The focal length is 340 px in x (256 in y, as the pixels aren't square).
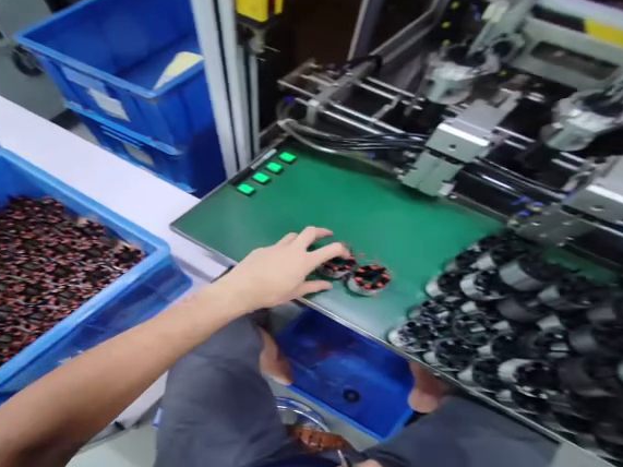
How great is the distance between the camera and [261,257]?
39.6 cm

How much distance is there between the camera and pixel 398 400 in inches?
41.43

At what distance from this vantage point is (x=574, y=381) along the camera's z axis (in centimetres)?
34.4

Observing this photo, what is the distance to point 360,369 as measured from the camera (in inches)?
44.23

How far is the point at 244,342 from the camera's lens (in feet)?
1.613

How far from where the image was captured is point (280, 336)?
1177 millimetres

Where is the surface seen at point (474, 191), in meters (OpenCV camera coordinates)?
(0.247, -0.080, 0.588)

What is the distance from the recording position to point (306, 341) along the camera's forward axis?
45.92 inches

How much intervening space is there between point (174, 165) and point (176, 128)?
0.132m

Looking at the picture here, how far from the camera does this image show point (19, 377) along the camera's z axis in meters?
0.310

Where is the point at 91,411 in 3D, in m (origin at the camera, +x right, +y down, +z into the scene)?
(-0.185, 0.196, 0.236)

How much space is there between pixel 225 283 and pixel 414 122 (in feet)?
1.501

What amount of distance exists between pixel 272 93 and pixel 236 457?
0.822m

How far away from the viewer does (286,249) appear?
41.2 cm

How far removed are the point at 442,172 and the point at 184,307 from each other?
40.5 centimetres

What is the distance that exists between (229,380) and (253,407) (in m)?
0.068

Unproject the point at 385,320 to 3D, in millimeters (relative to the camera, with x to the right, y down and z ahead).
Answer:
(102, 160, 463)
